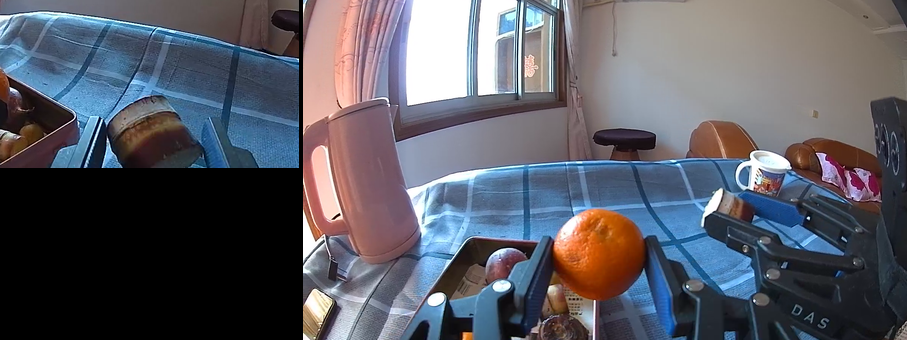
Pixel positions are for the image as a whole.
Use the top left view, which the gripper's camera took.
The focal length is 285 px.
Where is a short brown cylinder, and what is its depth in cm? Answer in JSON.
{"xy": [154, 142], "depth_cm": 10.5}
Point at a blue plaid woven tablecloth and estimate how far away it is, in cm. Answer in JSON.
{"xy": [241, 102], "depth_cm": 35.1}
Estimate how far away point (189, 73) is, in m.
0.388
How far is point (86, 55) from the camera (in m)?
0.419
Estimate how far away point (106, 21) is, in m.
0.472
